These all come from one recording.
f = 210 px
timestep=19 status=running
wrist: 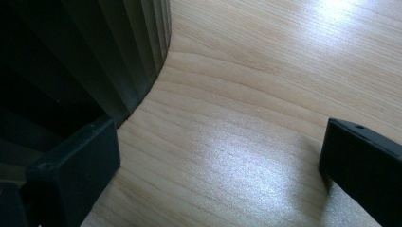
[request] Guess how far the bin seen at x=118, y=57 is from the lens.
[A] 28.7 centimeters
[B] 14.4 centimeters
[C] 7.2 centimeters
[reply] C
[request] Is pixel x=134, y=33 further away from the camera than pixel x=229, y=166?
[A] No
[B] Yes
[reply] A
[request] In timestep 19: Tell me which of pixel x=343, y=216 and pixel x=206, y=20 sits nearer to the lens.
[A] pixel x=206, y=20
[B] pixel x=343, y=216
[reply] B
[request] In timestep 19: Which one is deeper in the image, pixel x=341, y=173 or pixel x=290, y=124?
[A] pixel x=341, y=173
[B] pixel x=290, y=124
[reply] B
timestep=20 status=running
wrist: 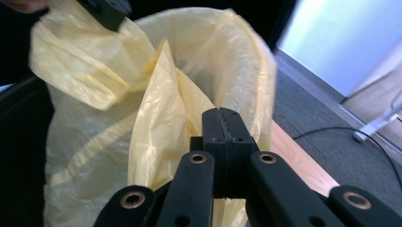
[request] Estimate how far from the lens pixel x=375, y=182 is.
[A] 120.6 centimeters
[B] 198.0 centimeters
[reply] A
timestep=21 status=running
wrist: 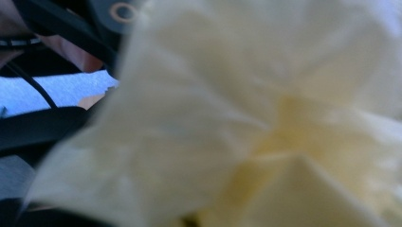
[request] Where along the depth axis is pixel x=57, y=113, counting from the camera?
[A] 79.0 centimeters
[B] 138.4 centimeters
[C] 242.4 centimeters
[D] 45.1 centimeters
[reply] D
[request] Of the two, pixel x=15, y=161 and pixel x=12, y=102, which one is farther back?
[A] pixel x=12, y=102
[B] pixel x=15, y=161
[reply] A
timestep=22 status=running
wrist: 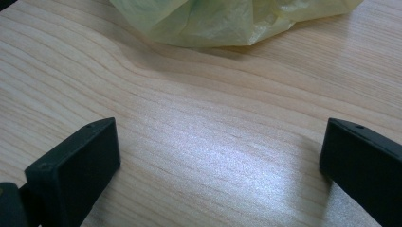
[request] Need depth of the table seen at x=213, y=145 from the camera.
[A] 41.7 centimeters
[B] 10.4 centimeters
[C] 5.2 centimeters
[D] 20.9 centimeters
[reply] B
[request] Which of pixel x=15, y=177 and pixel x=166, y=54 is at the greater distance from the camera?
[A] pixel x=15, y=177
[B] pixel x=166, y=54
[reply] B
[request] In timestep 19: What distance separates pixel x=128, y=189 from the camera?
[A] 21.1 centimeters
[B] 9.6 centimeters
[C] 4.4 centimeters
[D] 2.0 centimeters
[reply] B
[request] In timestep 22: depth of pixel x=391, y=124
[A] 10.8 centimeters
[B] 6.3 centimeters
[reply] A
